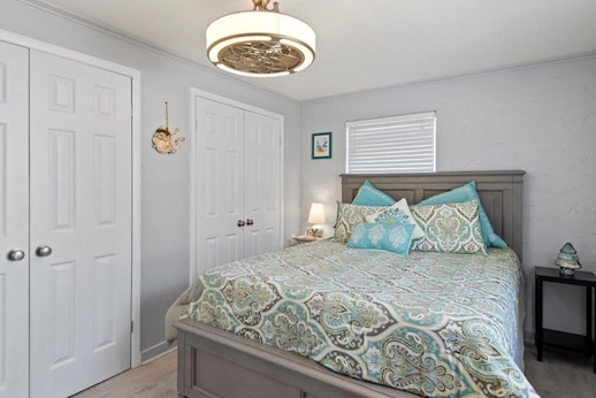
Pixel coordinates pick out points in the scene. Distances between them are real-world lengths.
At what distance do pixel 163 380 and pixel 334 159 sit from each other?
9.44ft

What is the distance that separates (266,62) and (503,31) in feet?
5.64

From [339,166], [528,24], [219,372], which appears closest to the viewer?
[219,372]

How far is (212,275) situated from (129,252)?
858mm

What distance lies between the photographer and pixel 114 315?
2379 millimetres

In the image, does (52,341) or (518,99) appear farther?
(518,99)

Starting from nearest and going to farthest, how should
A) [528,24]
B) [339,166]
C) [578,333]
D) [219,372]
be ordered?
[219,372] < [528,24] < [578,333] < [339,166]

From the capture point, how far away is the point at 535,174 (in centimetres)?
317

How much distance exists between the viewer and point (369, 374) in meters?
1.42

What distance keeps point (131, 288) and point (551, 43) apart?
11.8 ft

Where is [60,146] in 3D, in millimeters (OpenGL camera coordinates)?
(-1452, 320, -2068)

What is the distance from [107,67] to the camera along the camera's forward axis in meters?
2.31

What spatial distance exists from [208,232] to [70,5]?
191 centimetres

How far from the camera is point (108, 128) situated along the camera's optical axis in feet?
7.60

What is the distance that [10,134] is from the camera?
1.85m

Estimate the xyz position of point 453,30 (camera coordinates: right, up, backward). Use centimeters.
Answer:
(106, 115, -247)

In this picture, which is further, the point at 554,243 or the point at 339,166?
the point at 339,166

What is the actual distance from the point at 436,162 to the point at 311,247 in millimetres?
1658

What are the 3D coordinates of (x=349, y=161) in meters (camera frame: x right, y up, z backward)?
(0.59, 0.43, -4.13)

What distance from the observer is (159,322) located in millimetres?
2706

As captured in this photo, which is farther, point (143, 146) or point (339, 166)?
point (339, 166)

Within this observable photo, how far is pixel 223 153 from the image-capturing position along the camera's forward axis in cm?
326

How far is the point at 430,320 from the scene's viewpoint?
1.36m
